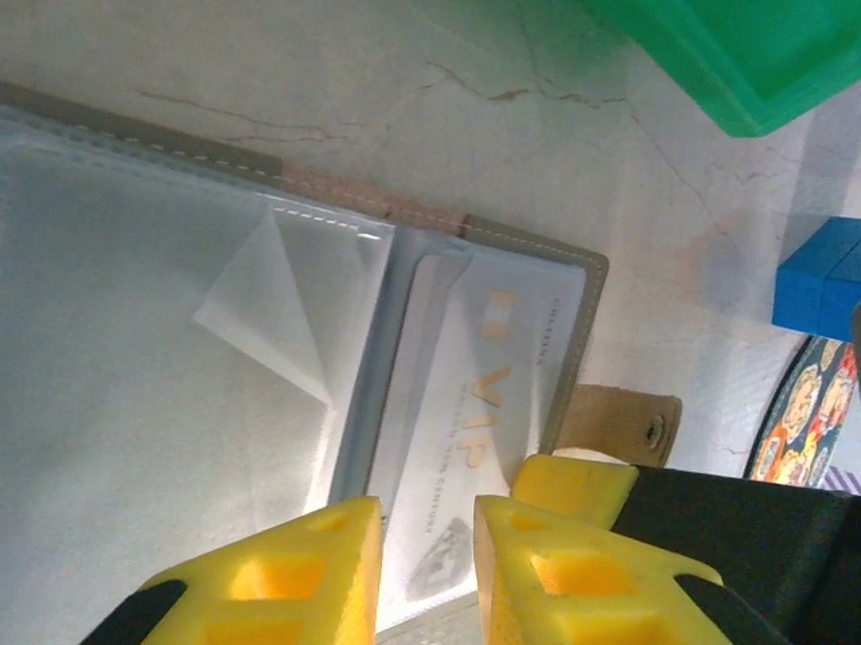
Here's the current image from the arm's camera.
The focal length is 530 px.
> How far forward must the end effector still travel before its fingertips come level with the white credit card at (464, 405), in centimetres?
Approximately 4 centimetres.
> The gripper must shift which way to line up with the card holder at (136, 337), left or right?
I'd say left.
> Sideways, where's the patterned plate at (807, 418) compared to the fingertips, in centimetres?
25 centimetres to the right, more or less.
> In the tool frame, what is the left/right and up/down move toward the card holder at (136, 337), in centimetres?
Go 5 centimetres to the left and 3 centimetres up.
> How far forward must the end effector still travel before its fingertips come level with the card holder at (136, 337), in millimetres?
Approx. 6 millimetres.
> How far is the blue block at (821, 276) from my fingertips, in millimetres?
Looks like 232 millimetres.
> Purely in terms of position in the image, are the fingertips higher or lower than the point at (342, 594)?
The fingertips are higher in the image.
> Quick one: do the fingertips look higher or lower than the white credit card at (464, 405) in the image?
The fingertips are lower in the image.
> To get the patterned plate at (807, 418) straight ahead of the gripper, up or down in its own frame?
Shift down.
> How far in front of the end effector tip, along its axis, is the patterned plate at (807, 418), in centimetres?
21 centimetres.
